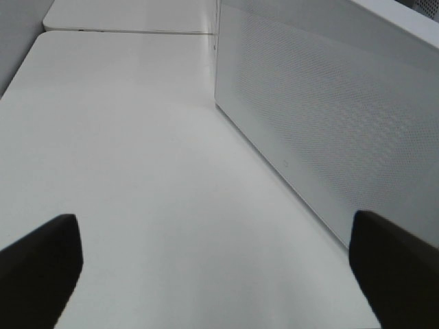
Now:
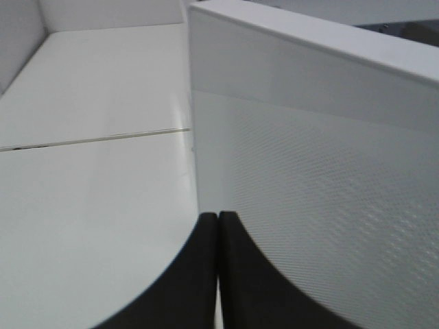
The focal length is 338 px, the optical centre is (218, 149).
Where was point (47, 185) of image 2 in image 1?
[106, 58]
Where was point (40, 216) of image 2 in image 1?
[103, 77]
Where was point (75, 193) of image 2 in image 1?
[126, 66]
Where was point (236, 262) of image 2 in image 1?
on the gripper
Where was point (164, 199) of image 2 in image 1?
[190, 78]
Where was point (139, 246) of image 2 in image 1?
[171, 103]
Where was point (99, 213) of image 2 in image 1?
[144, 81]
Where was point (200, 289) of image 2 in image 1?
on the gripper
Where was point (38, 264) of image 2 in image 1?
[104, 104]
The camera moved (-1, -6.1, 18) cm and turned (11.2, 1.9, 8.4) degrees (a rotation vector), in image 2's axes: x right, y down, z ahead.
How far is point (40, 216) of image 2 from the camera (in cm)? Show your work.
Same point in image 1: (103, 77)
Lens distortion: small
With the camera's turn undone = (103, 77) rotated by (-11.2, -1.9, -8.4) degrees = (88, 162)
Shift in y = 162 - 216 = -54 px
Pixels from centre = 162 - 149 = 13 px
Depth = (focal length * move down - pixels from centre * move ahead) / shift = (338 * (-6.1) - 13 * 18) / (-54) = (-2061.8 - 234) / (-54) = -2295.8 / (-54) = 42.5 cm
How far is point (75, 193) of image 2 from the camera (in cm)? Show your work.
Same point in image 1: (126, 66)
Lens distortion: small
With the camera's turn undone = (126, 66) rotated by (-11.2, -1.9, -8.4) degrees = (110, 148)
Shift in y = 148 - 193 = -45 px
Pixels from centre = 148 - 149 = -1 px
Depth = (focal length * move down - pixels from centre * move ahead) / shift = (338 * (-6.1) - (-1) * 18) / (-45) = (-2061.8 - (-18)) / (-45) = -2043.8 / (-45) = 45.4 cm
